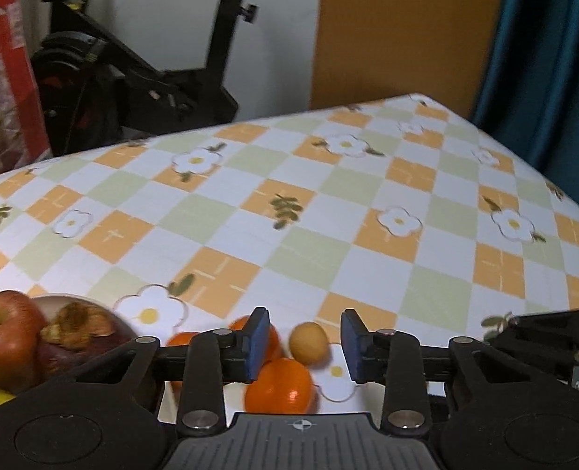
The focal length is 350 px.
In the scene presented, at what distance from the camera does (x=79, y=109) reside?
957 mm

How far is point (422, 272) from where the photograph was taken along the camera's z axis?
274 millimetres

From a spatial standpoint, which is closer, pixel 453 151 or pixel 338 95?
pixel 453 151

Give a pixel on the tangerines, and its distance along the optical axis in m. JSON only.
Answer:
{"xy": [280, 388], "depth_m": 0.170}

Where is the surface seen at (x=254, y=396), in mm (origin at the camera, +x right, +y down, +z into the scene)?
(-19, 85, 170)

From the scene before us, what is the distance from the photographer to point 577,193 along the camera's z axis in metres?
0.393

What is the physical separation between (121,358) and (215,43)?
3.079 ft

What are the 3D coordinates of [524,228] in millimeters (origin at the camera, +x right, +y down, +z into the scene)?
(256, -7, 320)

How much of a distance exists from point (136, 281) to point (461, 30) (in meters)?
0.612

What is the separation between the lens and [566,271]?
0.902 ft

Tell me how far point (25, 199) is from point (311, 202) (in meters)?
0.330

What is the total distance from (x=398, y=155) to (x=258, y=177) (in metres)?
0.175

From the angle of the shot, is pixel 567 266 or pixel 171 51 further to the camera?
pixel 171 51

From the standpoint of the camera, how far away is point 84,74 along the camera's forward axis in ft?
2.806

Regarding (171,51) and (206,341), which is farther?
(171,51)

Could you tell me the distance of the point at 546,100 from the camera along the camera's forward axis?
44.6cm

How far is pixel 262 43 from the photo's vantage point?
106.8 cm

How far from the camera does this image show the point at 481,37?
0.475m
